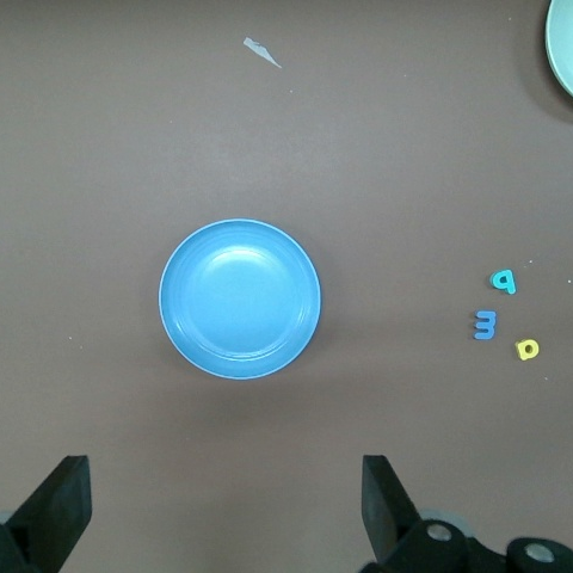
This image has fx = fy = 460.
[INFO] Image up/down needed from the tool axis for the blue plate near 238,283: Up
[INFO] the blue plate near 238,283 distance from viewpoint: 57.4 cm
